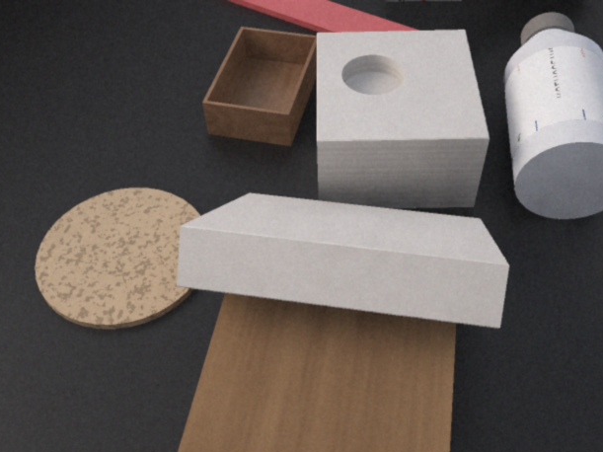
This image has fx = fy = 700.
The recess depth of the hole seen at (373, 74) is 0.4 in.
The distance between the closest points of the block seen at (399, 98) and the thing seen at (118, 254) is 2.3 in.
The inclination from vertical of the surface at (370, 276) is 41°.
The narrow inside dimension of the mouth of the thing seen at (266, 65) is 1.8 in.
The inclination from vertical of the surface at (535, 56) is 53°.
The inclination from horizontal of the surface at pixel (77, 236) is 0°.
